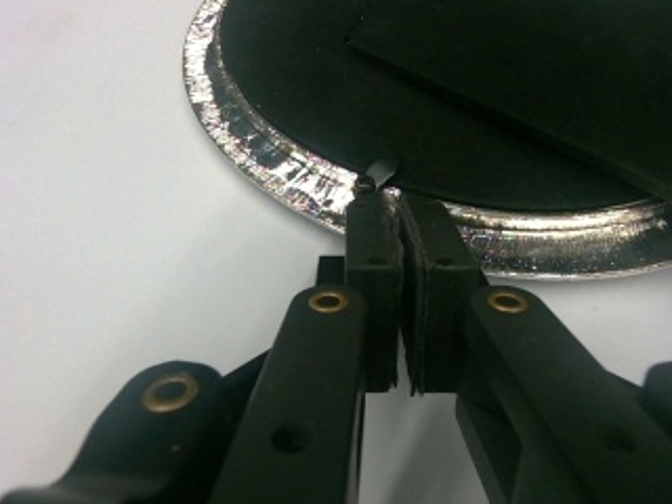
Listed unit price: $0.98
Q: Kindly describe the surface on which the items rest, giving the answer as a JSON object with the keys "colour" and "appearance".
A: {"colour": "white", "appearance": "plain and smooth"}
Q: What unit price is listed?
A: $0.98
Q: Does point column 190, row 137 or the point at pixel column 631, row 95 sit farther from the camera?
A: Point column 190, row 137.
Q: Measure point column 450, row 389 to the point at pixel column 631, row 95, straight line. A rough figure will do. Don't use digits.
A: Ten centimetres.
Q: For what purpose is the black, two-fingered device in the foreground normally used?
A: It is normally used to grasp and hold objects.
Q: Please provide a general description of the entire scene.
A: A black robotic gripper with brass-coloured rings at its joints extends from the bottom of the photo, its two fingers close together. Just beyond its fingertips lies a rounded object with a shiny, silvery rim and a flat black face, only part of which is in view. The surface beneath is plain and pale.
Q: How far off is the black backing at pixel column 339, row 85 from whoever took this picture? A rough figure will do. Don't use digits.
A: Twelve centimetres.
